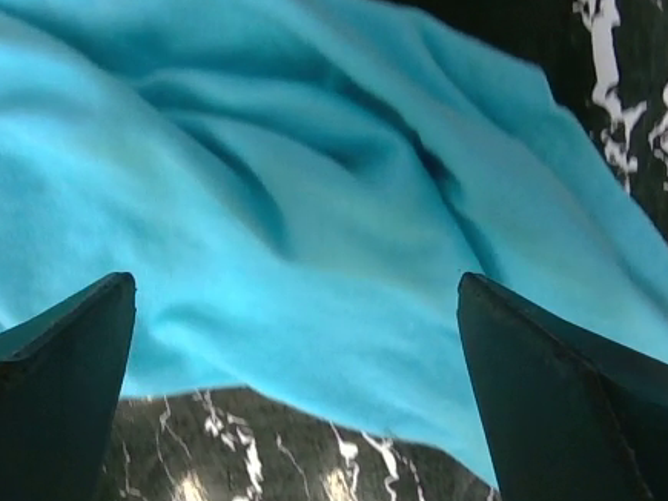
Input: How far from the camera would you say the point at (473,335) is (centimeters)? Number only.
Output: 14.2
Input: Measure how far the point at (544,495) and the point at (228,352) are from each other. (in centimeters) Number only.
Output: 12.2
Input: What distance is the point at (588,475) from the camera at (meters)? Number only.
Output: 0.089
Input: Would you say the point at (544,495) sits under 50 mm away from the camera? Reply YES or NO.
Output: NO
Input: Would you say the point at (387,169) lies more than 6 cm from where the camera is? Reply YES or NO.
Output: YES
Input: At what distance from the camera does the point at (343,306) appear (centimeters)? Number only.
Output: 19.5
